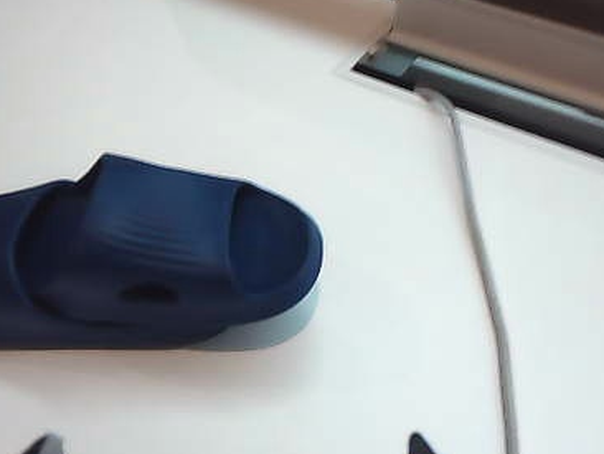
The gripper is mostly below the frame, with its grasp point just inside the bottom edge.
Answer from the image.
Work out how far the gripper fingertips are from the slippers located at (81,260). roughly 37.4 cm
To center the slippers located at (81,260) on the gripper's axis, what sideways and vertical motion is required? 13.1 cm to the left, 20.3 cm down
